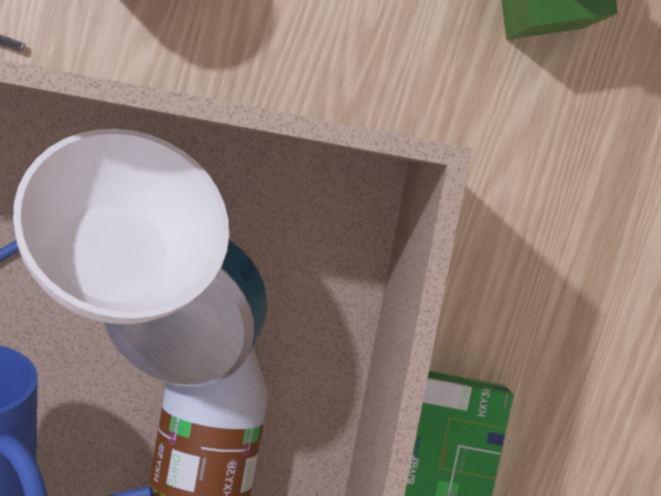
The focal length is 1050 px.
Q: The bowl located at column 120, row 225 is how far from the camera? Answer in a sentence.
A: Relative to the camera, the bowl located at column 120, row 225 sits at a depth of 20.7 inches.
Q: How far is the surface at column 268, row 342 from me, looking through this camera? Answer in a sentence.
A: Measured from the camera, the surface at column 268, row 342 is 25.2 inches away.
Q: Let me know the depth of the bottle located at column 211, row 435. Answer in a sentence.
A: The scene depth at the bottle located at column 211, row 435 is 22.9 inches.
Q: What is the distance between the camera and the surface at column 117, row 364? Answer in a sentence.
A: Judging by eye, the surface at column 117, row 364 is 25.1 inches from the camera.
